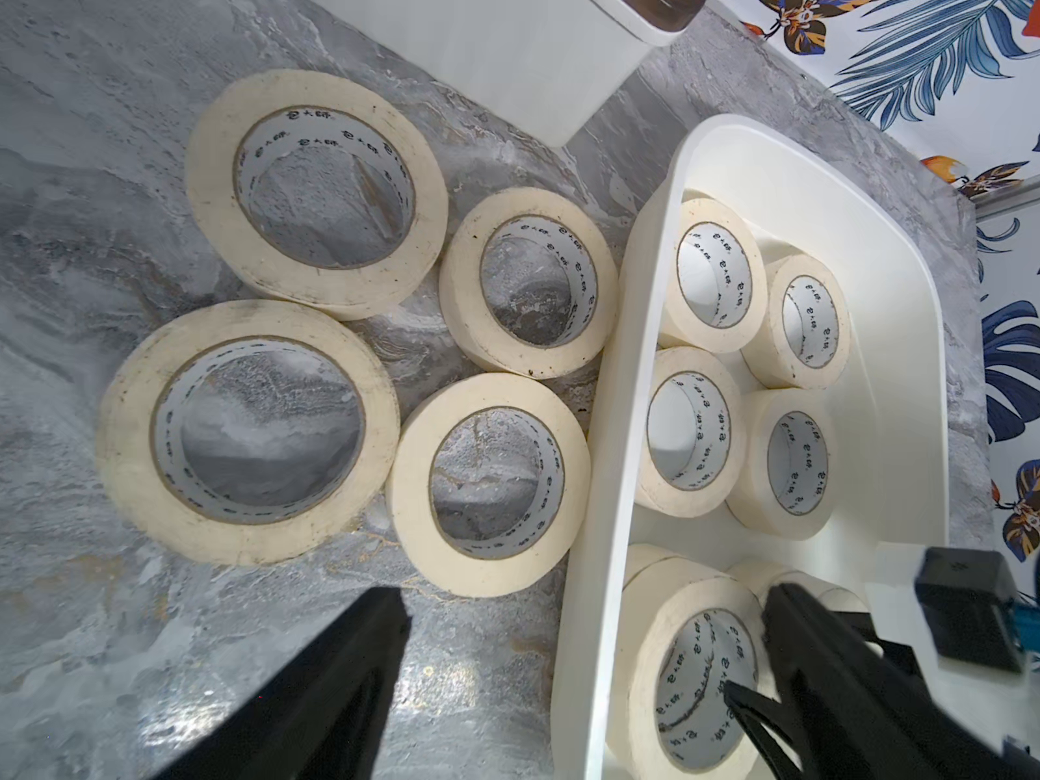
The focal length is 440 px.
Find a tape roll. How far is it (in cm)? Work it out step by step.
Position in the image: (276, 112)
Endpoints: (282, 299), (350, 81)
Size in the image = sqrt((350 - 282)**2 + (299 - 81)**2) = 228 px
Actual size ~ 11.5 cm
Distance = focal length * actual size / size in the image = 440 * 11.5 / 228 = 22.2 cm
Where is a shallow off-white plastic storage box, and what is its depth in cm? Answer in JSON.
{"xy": [800, 204], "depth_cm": 37.1}
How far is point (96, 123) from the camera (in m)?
0.21
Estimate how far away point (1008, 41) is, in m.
0.47
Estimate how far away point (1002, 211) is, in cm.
70.2
